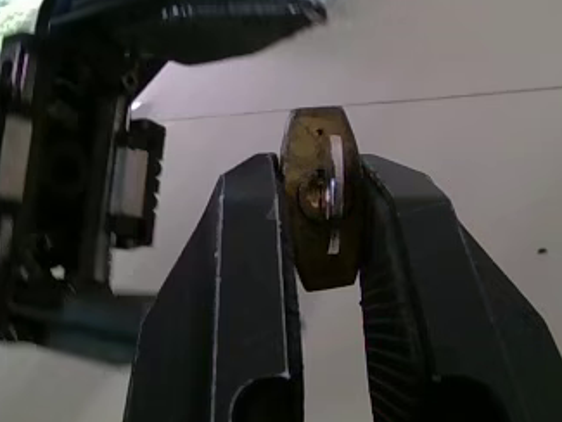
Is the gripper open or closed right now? Closed on the brownish metal piece
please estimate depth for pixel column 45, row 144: 16.4 cm.
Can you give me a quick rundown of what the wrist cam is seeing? Two dark gripper fingers point into the view with a worn, brownish-gold metal piece between their tips. Behind them is a pale surface with a thin dark line across it. A blurry dark mechanical assembly sits on the left.
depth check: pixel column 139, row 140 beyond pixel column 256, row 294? Yep.
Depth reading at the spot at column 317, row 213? 9.1 cm.
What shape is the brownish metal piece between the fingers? Elongated, with tapered ends
